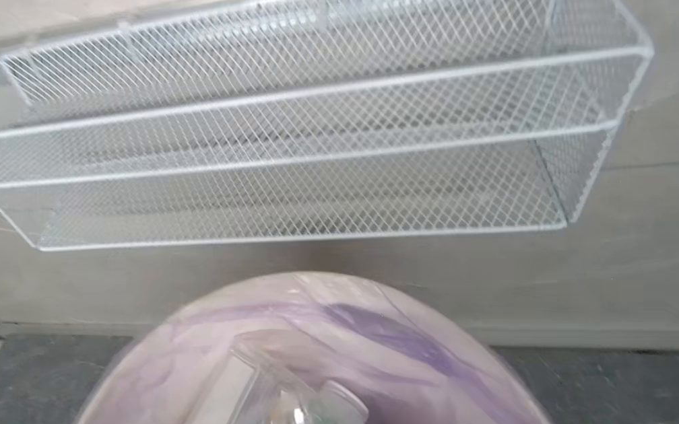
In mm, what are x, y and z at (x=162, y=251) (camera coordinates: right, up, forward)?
(-228, -48, 544)

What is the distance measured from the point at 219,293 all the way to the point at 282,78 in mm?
178

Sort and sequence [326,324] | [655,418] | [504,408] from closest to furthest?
[504,408] → [326,324] → [655,418]

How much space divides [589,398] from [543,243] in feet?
0.542

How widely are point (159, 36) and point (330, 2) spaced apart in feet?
0.441

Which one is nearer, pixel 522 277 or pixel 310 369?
pixel 310 369

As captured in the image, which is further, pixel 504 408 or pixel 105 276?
pixel 105 276

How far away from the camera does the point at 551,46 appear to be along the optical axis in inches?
13.57

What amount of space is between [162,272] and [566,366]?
48.6 centimetres

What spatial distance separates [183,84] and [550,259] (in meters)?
0.420

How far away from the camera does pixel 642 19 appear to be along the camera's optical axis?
1.240ft

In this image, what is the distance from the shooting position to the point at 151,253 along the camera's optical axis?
0.547 m

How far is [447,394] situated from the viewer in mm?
318

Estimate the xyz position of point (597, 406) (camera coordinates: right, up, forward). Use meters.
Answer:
(0.254, -0.187, 0.562)

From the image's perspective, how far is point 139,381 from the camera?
0.944 feet

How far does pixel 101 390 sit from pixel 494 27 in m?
0.350

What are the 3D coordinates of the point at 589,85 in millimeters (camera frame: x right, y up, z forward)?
(136, 69, 299)

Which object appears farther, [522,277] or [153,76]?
[522,277]

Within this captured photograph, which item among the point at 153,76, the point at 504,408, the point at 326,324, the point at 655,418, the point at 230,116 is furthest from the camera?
the point at 655,418

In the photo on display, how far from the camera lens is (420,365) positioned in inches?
12.68

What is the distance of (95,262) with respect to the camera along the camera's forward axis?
563mm

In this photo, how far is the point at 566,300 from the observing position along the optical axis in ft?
1.959

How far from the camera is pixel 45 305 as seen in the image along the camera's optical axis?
0.631m
